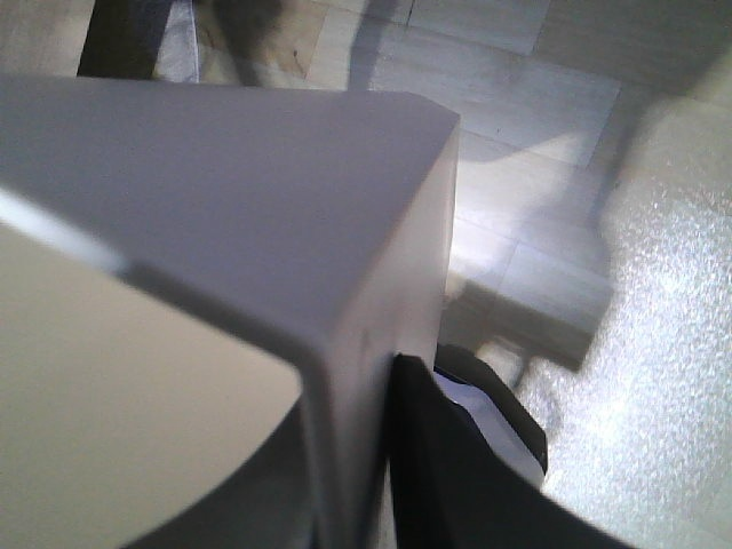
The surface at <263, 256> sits 4 inches from the camera.
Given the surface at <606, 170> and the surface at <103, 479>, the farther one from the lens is the surface at <606, 170>.
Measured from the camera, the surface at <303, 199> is 5 inches away.
